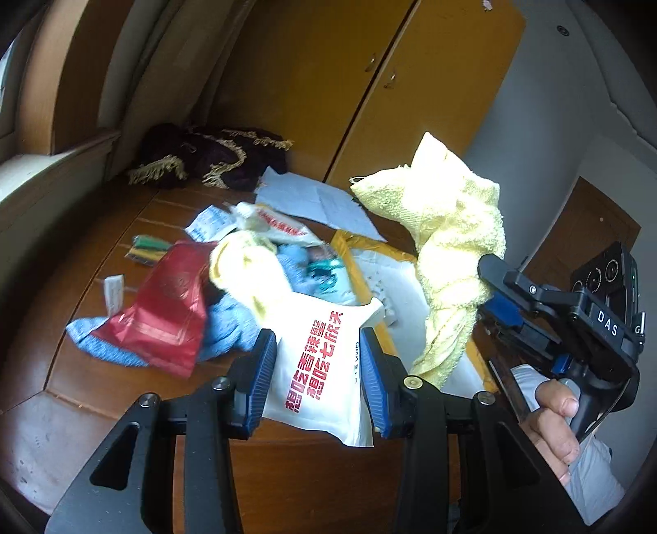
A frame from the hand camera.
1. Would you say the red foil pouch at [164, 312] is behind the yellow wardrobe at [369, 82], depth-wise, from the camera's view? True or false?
false
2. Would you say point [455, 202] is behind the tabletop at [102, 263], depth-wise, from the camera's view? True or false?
false
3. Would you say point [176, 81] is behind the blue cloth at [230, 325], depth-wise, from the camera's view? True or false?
true
